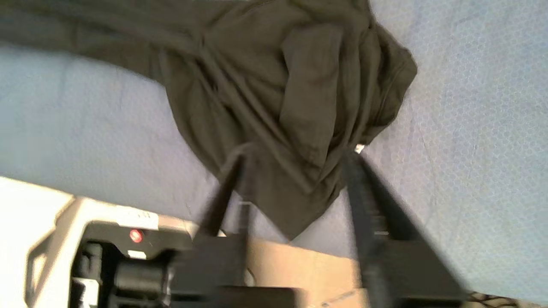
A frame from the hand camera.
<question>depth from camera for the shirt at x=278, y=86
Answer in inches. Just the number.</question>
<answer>11.8</answer>
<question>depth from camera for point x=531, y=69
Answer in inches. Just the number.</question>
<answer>11.9</answer>
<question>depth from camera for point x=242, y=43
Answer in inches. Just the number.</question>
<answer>11.6</answer>
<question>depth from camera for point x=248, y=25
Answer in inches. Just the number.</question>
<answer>11.4</answer>
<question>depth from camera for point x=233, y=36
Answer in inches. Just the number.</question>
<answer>11.5</answer>
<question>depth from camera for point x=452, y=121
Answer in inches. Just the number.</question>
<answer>12.4</answer>
